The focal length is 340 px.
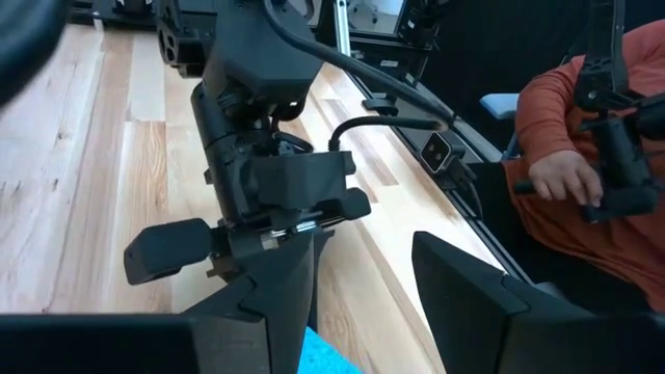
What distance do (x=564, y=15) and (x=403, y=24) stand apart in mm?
1498

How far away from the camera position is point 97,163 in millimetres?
337

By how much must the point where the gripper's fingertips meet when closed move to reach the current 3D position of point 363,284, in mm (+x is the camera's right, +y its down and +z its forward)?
(15, 65, 192)

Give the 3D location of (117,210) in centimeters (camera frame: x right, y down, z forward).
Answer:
(-19.5, 1.8, 30.1)

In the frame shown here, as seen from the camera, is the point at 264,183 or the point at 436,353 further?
the point at 436,353

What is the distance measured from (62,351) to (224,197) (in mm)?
175

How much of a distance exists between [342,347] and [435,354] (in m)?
0.077

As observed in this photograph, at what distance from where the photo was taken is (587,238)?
65.5cm

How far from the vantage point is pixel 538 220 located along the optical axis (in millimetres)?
711

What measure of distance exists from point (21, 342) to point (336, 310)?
10.11 inches

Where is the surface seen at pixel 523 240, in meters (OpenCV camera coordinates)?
(0.406, 0.108, 0.721)

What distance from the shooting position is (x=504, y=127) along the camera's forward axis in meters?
2.191

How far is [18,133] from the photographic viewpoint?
1.126ft

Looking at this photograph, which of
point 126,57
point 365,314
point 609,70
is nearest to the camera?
point 365,314

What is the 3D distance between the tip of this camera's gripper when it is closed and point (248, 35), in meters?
0.141

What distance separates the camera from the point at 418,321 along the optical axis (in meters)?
0.285

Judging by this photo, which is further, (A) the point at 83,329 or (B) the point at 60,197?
(B) the point at 60,197

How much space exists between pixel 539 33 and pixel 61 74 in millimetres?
2219

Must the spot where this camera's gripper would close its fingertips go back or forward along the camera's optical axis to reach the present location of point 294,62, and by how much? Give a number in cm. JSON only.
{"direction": "forward", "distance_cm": 8.0}

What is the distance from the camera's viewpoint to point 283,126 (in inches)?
18.14

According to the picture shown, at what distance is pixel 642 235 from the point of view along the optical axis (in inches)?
23.87

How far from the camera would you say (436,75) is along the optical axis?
103.67 inches

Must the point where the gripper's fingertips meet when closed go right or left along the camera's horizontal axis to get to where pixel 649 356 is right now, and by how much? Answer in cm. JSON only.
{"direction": "right", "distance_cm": 2.4}

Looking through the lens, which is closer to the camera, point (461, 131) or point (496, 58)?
point (496, 58)

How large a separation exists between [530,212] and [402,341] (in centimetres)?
59.0

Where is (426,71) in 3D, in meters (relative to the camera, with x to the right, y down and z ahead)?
(0.743, -0.963, 2.713)

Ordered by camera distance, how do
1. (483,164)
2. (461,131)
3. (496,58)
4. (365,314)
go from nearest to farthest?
1. (365,314)
2. (483,164)
3. (496,58)
4. (461,131)
